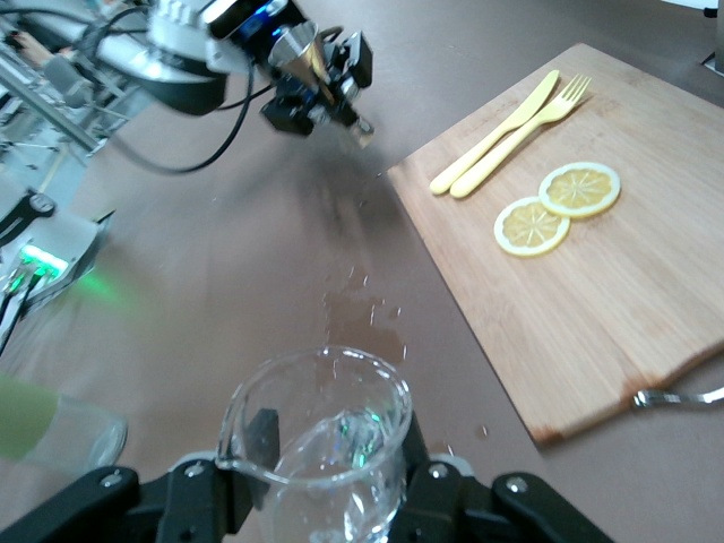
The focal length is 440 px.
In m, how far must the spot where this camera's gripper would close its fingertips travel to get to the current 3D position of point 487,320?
0.191

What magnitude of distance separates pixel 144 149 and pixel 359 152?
2.670ft

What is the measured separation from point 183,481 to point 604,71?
0.462 metres

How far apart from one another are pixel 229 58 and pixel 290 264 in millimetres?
226

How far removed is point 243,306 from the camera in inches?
20.64

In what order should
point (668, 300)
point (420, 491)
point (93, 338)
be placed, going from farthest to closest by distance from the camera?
1. point (93, 338)
2. point (668, 300)
3. point (420, 491)

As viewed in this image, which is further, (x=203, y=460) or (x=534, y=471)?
(x=534, y=471)

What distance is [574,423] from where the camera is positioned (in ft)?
0.844

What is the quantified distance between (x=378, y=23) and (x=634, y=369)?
748 mm

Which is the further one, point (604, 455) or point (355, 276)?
point (355, 276)

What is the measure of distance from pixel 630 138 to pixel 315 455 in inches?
13.51

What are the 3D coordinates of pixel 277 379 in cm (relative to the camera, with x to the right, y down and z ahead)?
(-3.2, 3.9, 16.1)

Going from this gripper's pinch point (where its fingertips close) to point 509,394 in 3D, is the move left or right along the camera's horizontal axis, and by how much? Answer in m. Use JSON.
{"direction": "right", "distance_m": 0.106}

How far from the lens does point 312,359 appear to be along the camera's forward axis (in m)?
0.172

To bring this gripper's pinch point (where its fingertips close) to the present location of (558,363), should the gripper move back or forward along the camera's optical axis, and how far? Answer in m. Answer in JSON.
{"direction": "forward", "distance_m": 0.117}

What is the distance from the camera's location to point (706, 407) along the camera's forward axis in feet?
0.794

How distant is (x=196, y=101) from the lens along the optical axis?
0.482m

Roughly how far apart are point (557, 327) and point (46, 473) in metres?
0.620

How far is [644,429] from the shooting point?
0.825ft

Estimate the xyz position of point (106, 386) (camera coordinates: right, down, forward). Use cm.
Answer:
(-34.8, 15.3, 58.7)

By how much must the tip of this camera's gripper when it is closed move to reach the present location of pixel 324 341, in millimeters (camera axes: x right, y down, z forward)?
(-28, 5, 259)

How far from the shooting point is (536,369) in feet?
0.937

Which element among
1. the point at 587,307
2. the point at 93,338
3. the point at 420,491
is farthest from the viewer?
the point at 93,338

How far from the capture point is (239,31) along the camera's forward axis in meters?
0.393

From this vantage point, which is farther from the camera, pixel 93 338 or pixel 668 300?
pixel 93 338

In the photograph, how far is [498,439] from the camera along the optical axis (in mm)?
290

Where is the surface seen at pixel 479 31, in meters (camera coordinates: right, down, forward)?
(0.155, -0.330, 0.591)
